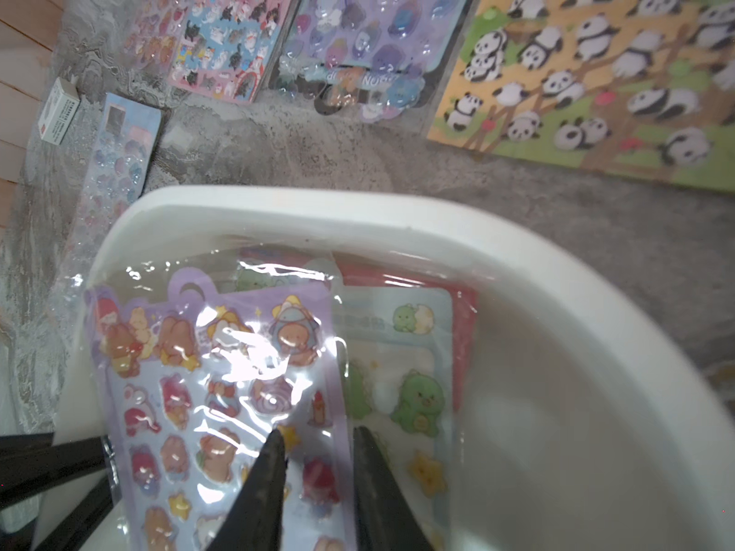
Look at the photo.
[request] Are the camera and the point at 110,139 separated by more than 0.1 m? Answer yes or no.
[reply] yes
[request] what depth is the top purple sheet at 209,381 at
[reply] roughly 9.5 cm
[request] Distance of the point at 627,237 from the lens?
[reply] roughly 10.0 cm
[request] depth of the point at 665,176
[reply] roughly 9.8 cm
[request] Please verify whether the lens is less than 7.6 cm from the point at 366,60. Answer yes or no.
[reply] no
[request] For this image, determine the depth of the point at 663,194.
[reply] roughly 9.8 cm
